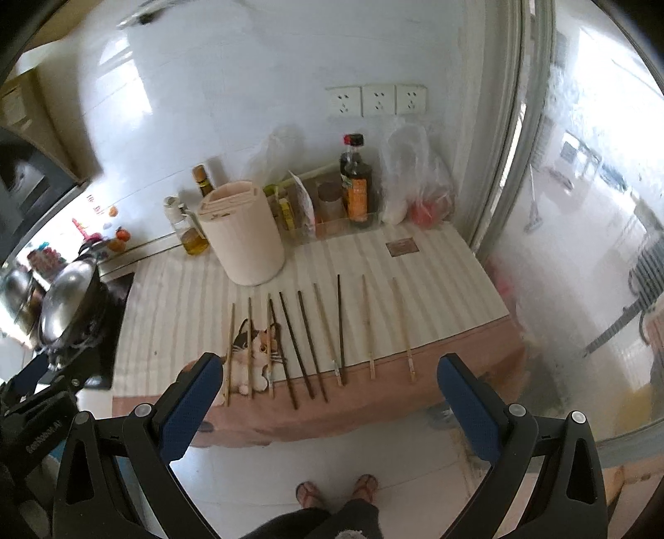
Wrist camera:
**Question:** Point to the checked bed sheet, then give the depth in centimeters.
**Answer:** The camera can't see the checked bed sheet from here.

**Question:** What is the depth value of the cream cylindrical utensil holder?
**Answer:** 46.8 cm.

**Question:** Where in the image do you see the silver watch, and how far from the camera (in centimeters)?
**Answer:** No silver watch in view, so I can't say.

